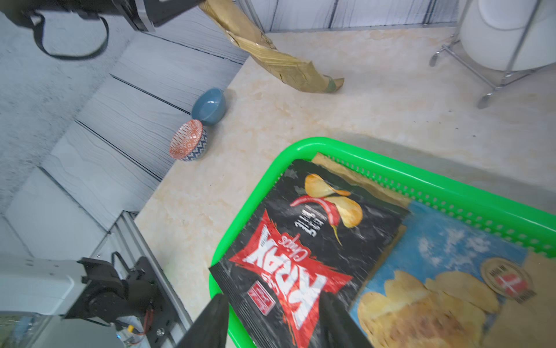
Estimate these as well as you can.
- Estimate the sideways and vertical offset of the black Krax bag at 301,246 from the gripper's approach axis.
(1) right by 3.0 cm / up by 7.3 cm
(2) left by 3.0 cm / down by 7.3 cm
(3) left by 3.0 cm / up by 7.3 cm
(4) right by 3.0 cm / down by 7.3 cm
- 4
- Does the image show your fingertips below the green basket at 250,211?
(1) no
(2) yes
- 2
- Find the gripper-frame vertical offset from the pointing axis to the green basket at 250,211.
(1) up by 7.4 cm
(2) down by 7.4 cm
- 2
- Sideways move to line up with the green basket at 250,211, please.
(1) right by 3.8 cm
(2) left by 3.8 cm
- 2
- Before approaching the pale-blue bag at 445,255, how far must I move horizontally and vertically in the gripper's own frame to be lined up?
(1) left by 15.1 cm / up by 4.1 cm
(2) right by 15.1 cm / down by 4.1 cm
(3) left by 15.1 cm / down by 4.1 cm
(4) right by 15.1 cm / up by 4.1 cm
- 2
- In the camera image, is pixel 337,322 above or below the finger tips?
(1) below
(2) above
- 1
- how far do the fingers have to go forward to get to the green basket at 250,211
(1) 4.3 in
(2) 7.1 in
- 2
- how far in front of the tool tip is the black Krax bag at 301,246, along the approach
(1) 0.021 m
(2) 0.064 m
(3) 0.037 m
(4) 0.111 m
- 4
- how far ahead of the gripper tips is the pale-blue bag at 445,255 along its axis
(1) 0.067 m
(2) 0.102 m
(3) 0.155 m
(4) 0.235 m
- 1
